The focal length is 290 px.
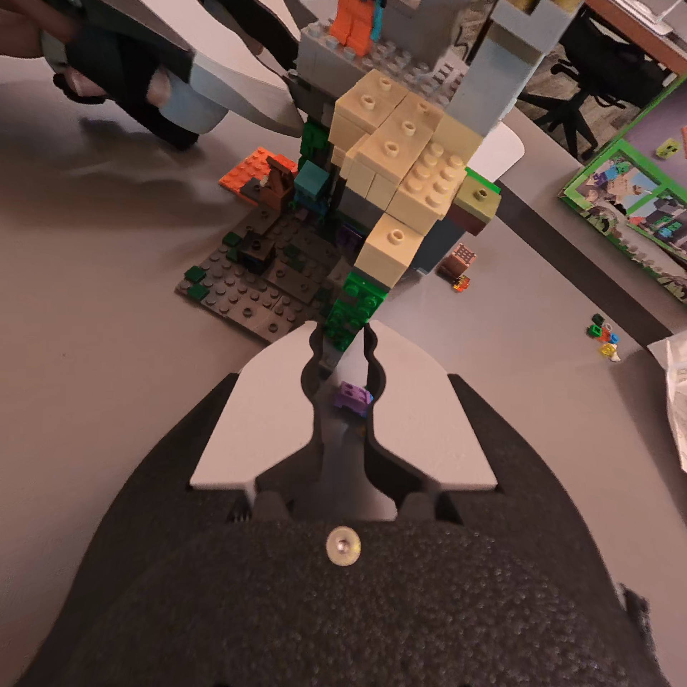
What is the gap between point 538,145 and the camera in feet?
1.092

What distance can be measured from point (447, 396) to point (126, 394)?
0.142 metres

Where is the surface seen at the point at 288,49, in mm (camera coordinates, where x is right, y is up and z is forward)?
(-28, 151, 148)

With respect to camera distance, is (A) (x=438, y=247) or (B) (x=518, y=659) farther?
(A) (x=438, y=247)

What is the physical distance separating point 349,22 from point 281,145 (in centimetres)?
13.1

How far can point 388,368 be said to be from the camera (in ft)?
0.319

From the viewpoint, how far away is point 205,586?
1.76 inches

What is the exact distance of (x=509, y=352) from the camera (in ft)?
0.672

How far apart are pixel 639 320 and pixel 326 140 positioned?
1.010 feet

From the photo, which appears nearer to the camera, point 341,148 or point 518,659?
point 518,659

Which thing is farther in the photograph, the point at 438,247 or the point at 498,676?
the point at 438,247

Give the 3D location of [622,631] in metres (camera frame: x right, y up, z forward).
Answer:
(0.042, -0.043, 0.044)

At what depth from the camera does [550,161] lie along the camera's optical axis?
327 mm

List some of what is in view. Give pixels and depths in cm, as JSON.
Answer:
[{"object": "small brown block", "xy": [459, 260], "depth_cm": 20.4}, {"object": "dark grey baseplate", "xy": [238, 293], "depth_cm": 16.4}, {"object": "green vine column", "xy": [356, 301], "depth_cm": 11.6}]

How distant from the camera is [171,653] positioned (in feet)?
0.127

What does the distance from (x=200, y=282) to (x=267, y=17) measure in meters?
0.132

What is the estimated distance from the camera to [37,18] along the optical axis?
0.358 feet

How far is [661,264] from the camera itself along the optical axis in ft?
0.906
